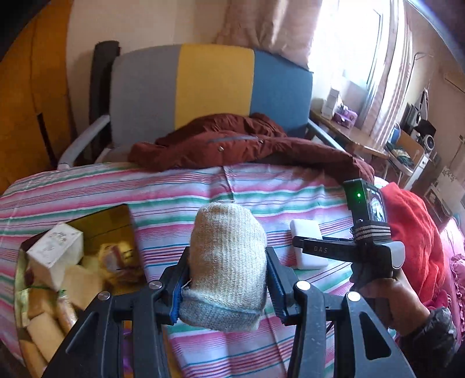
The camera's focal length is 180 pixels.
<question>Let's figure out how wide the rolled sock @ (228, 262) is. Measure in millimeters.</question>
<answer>46</answer>
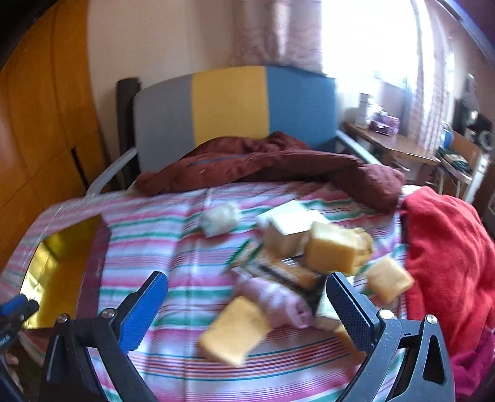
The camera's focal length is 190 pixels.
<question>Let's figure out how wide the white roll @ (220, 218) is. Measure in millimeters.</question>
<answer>53</answer>
